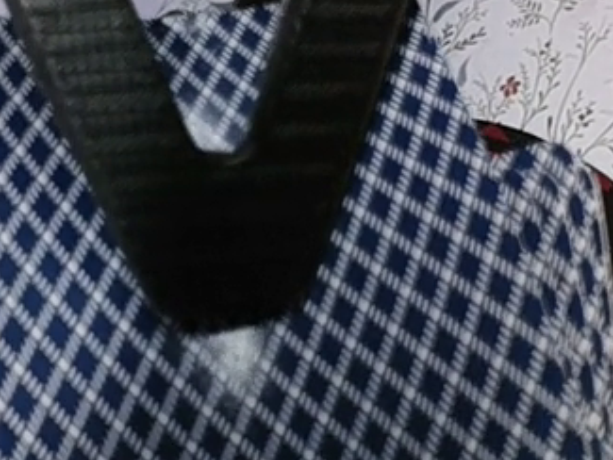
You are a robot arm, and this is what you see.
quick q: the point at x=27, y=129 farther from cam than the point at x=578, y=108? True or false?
false
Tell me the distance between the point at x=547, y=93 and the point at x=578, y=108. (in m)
Somewhere around 0.024 meters.
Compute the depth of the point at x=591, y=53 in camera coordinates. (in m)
Estimated at 0.355 meters.
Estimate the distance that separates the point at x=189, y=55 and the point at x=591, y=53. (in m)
Roughly 0.361 meters.
